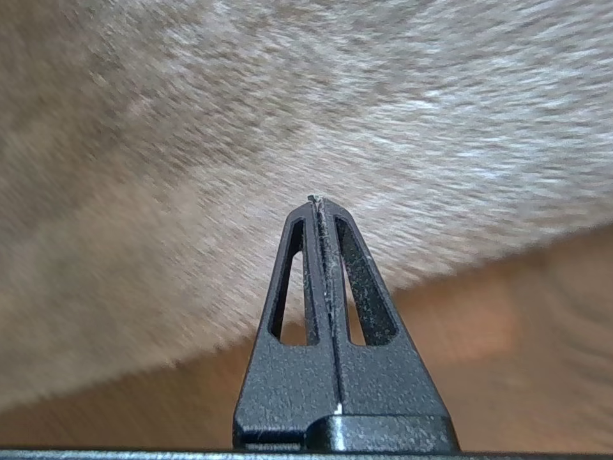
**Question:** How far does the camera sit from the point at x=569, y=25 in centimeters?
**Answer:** 20.0

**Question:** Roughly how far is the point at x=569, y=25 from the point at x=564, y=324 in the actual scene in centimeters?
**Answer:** 15.9

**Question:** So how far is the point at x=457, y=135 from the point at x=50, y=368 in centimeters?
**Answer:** 34.4

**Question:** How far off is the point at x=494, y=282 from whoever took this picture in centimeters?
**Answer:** 24.4

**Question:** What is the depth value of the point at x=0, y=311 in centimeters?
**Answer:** 31.4

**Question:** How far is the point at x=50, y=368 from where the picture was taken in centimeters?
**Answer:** 32.1

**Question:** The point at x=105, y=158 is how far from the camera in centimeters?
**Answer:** 26.3

